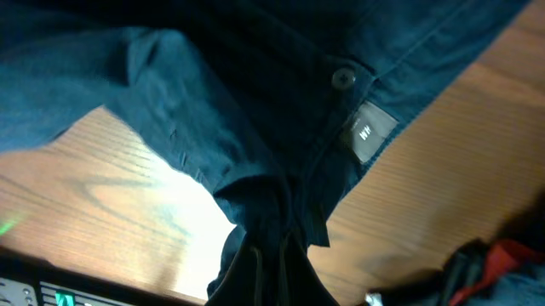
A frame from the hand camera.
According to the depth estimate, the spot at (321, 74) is 0.217 m from the camera.
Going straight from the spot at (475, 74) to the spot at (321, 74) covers 0.117 m.
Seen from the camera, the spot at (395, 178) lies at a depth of 0.260 m.
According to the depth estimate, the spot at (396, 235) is 0.294 m from the camera.
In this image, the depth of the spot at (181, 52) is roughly 0.194 m.
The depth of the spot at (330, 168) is 0.238 m.
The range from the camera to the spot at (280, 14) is 0.199 m.
